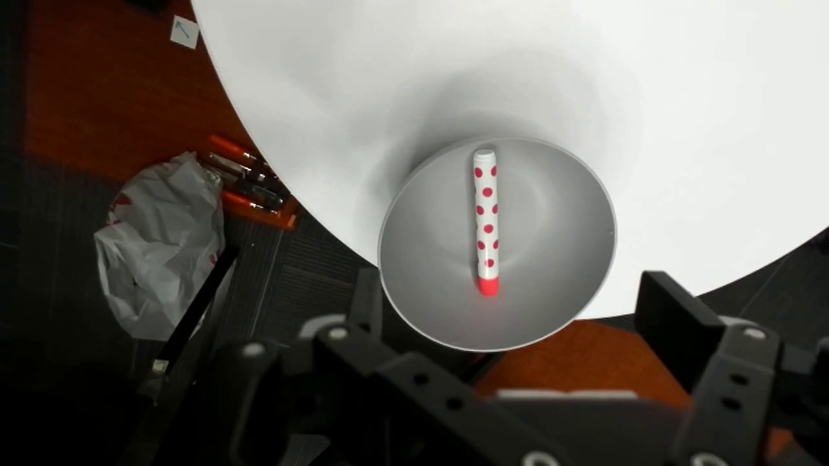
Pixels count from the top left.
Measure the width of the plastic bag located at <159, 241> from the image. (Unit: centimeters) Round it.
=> 24 centimeters
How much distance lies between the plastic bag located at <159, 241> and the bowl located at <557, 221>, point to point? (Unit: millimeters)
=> 794 millimeters
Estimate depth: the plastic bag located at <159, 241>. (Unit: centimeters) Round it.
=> 90 centimeters
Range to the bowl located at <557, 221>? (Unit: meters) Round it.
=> 0.39 meters
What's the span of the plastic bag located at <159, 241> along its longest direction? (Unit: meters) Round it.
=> 0.35 meters
